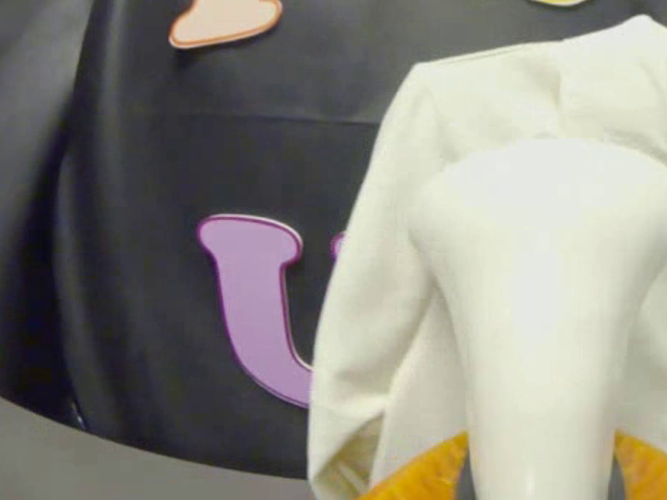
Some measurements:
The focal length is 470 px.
Who's farther from the camera here, the spot at pixel [350, 61] or the spot at pixel [653, 135]? -> spot at pixel [350, 61]
depth of the spot at pixel [293, 351]
I need it in inches. A rough figure will do. Just the number. -> 24
The spot at pixel [538, 417] and the spot at pixel [424, 3]: which of them is farther from the lens? -> spot at pixel [424, 3]
Depth estimate for the spot at pixel [383, 55], please. I need it in inches. A rough figure will do. Just the number. -> 20
